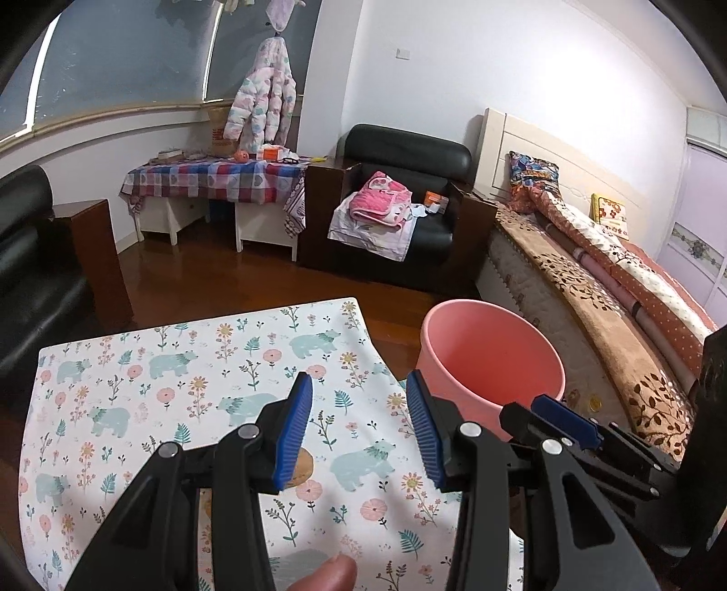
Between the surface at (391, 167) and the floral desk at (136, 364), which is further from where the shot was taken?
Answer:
surface at (391, 167)
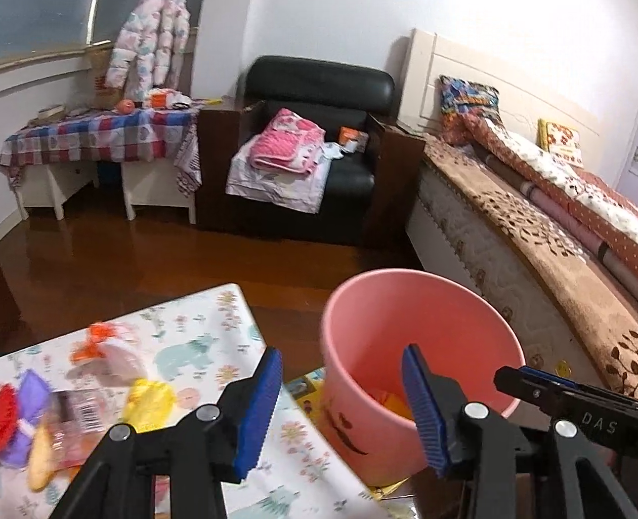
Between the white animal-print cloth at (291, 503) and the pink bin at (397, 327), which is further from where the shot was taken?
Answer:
pink bin
